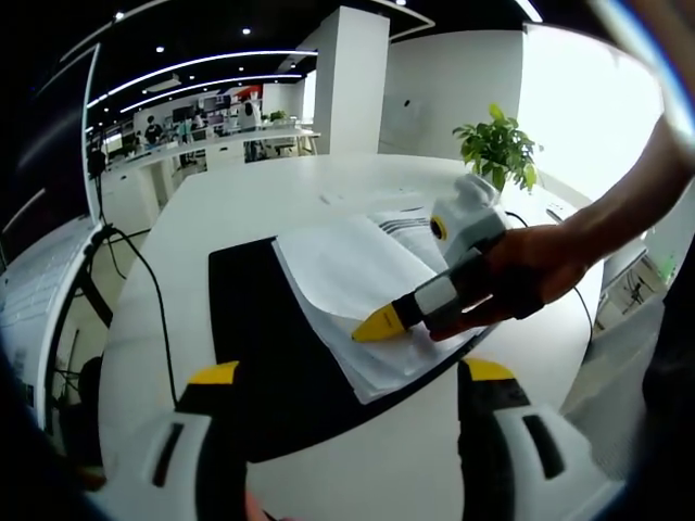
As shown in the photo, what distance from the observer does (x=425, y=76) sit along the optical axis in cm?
234.9

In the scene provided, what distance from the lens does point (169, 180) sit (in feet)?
7.372

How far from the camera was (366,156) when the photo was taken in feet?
3.451

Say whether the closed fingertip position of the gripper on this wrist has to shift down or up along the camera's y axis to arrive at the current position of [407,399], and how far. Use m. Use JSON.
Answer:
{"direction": "down", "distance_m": 0.069}

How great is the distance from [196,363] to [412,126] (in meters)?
3.571

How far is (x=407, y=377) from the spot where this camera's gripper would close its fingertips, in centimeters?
10.8

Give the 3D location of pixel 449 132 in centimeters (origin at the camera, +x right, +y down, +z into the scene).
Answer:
(127.1, -164.8, 243.6)

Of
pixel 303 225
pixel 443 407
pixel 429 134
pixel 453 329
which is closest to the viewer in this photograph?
pixel 443 407

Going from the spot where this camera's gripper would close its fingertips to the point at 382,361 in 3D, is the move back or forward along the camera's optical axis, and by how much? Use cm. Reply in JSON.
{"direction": "forward", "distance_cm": 9.2}

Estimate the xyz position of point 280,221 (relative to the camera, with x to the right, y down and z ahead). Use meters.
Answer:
(-0.138, -0.075, 0.432)

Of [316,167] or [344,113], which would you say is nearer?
[316,167]

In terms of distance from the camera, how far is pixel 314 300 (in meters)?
0.272

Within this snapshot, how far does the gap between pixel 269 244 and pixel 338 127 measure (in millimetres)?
2699

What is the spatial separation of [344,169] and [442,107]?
2.610 metres

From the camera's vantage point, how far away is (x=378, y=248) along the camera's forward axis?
36.5 centimetres

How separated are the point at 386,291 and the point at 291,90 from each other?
7456 millimetres

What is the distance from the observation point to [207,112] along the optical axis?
3289 mm

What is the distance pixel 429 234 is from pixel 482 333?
22.1 centimetres

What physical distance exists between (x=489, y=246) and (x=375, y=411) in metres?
0.177

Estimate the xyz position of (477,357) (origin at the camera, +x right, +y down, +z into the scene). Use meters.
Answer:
(0.142, 0.109, 0.211)

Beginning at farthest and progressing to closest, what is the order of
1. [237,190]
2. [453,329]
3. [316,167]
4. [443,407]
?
1. [316,167]
2. [237,190]
3. [453,329]
4. [443,407]

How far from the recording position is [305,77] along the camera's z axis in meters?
5.145

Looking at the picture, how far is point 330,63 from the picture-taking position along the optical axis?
2034 millimetres

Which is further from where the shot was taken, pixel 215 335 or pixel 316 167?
pixel 316 167

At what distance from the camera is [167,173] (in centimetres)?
211.6

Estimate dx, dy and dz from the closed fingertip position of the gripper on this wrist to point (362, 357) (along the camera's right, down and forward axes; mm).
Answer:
(8, 37, 96)

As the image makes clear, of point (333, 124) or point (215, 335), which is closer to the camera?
point (215, 335)
